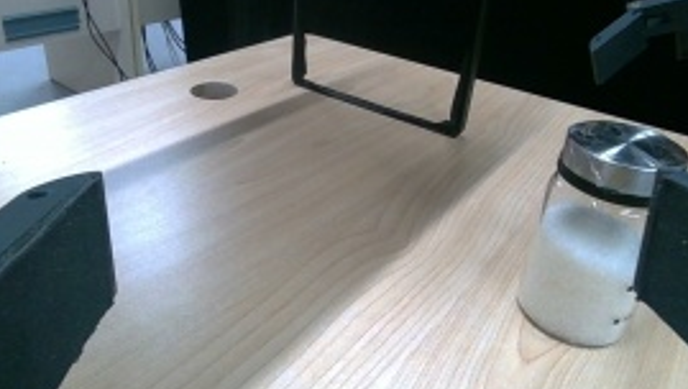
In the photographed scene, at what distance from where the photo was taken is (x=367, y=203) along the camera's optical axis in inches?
17.42

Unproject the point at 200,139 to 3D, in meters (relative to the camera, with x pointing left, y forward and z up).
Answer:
(0.137, 0.521, 0.052)

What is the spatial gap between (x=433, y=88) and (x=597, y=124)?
0.400m

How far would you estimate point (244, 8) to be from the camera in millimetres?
1591

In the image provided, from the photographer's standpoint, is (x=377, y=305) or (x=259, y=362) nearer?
(x=259, y=362)

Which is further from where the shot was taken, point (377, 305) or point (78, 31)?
point (78, 31)

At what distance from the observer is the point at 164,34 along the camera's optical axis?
1.919 m

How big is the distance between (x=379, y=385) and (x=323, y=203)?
0.176 meters

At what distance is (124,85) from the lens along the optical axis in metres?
0.628

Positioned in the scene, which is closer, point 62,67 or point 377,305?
point 377,305

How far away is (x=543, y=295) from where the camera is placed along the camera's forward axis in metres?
0.328

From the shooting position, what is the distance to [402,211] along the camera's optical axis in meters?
0.437

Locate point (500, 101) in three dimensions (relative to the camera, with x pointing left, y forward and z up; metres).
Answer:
(-0.185, 0.668, 0.112)

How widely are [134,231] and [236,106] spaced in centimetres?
25.0

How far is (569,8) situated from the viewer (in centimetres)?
101.5

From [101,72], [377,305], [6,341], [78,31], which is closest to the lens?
[6,341]

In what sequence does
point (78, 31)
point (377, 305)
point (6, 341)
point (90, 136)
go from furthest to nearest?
point (78, 31), point (90, 136), point (377, 305), point (6, 341)

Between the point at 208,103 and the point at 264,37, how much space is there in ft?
3.660

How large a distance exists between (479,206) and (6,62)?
2457 mm

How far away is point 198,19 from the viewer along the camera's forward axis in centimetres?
165.5

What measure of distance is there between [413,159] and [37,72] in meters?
2.213

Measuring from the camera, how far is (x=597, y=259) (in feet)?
0.988

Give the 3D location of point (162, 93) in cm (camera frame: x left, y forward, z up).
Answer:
(20.7, 61.5, 11.5)
